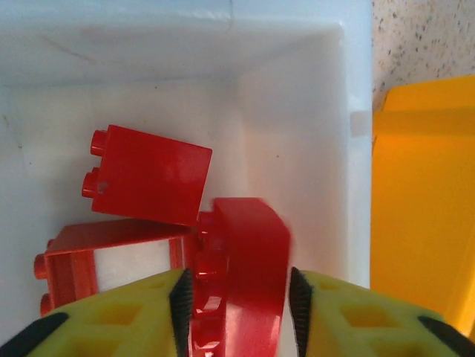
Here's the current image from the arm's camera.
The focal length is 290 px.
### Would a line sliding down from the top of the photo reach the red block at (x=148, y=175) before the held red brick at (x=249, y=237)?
yes

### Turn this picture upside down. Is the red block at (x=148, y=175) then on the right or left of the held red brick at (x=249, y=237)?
right

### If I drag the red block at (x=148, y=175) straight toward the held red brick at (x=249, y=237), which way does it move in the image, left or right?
right

